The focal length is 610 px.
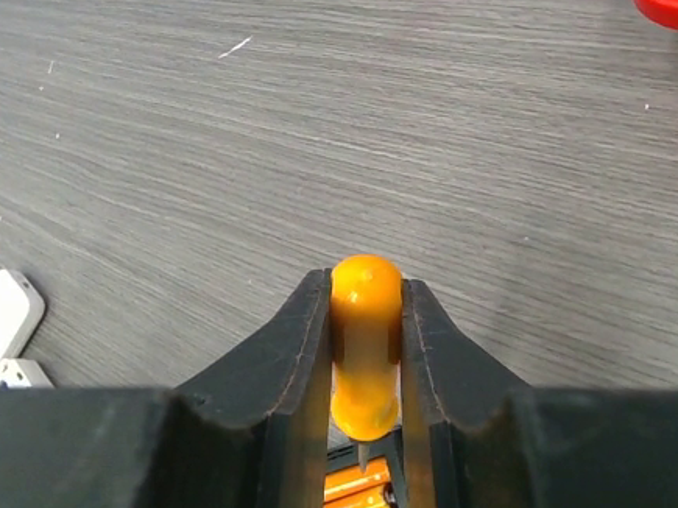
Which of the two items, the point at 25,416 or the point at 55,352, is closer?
the point at 25,416

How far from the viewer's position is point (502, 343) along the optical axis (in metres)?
0.239

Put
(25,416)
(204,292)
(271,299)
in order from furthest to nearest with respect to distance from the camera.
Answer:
1. (204,292)
2. (271,299)
3. (25,416)

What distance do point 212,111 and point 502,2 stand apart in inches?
6.91

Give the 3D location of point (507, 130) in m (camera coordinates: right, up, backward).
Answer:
(0.073, 0.054, -0.259)

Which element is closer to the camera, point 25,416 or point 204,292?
point 25,416

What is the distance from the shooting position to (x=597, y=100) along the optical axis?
0.790ft

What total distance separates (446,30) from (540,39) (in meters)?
0.048

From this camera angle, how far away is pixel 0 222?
1.459ft

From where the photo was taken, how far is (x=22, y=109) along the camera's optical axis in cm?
46.9

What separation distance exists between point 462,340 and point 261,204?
23.3 cm

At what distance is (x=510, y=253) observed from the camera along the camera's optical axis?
24.6 centimetres

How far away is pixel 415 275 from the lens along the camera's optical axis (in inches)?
10.47

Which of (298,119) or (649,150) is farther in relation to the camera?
(298,119)

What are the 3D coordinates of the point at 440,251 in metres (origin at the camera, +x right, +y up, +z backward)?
(0.044, 0.001, -0.262)

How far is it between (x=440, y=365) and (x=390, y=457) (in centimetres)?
16.7

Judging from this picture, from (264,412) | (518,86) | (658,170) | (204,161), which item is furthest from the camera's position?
(204,161)

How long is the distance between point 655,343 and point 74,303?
0.321 metres

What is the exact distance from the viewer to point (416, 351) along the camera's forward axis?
0.097 m

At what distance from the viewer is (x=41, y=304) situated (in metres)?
0.387

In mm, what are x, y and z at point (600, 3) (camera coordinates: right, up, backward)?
(113, 108, -249)

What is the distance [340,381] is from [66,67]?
1.318 ft

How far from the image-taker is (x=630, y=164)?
0.228 meters
